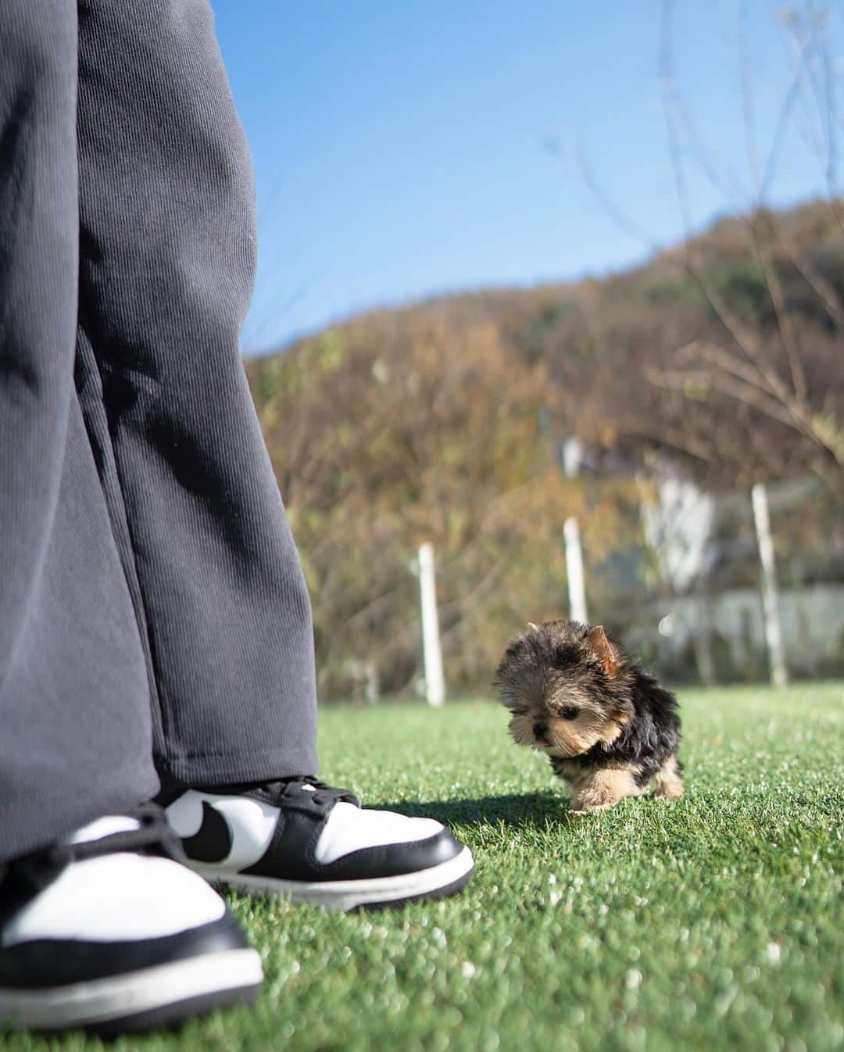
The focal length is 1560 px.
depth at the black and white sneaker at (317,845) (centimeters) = 103.8
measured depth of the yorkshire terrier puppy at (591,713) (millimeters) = 1374
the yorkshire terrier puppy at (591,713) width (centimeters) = 11.2
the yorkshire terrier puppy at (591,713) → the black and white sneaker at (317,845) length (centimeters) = 40.3
